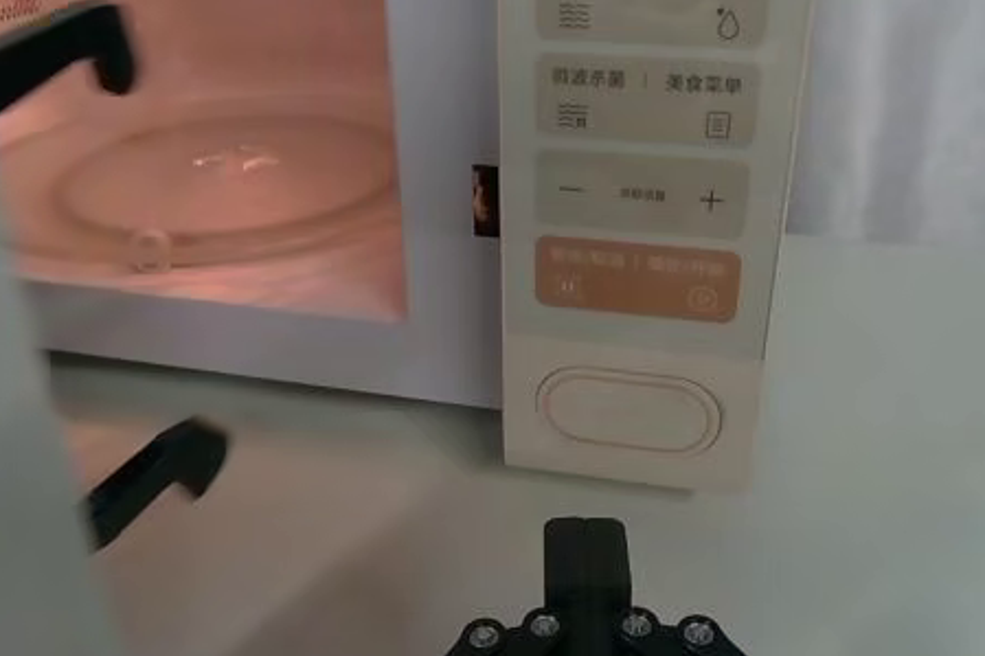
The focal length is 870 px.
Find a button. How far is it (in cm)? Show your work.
Location: (597, 406)
Opposite edges: (539, 398), (720, 422)
Apparent size = √((720 - 539)² + (422 - 398)²) = 183 px
Physical size ≈ 5.6 cm
Depth = focal length · physical size / apparent size = 870 · 5.6 / 183 = 26.6 cm
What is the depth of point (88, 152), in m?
0.452
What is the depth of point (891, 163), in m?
0.545
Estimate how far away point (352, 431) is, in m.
0.322
